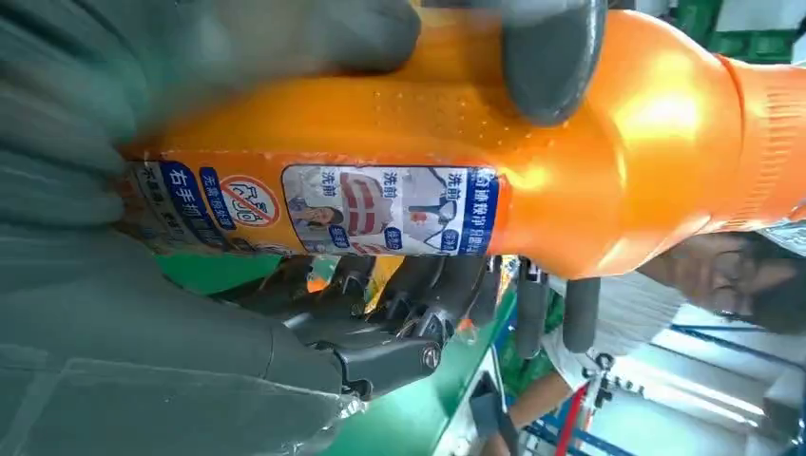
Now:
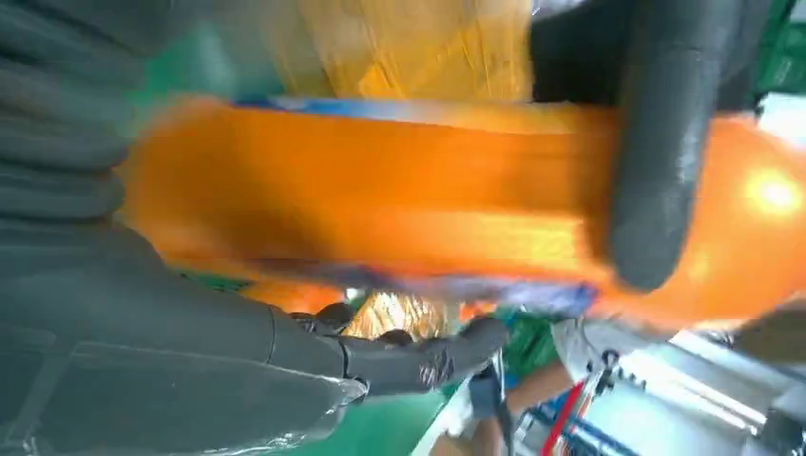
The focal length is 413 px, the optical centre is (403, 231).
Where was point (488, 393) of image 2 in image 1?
[489, 409]
